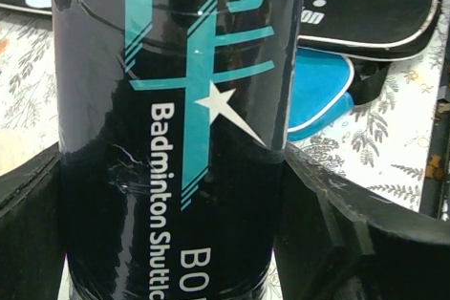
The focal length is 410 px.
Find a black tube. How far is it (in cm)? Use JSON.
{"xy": [177, 6], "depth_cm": 7.9}
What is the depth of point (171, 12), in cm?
7.9
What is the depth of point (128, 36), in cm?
8.1
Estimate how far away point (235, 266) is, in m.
0.102
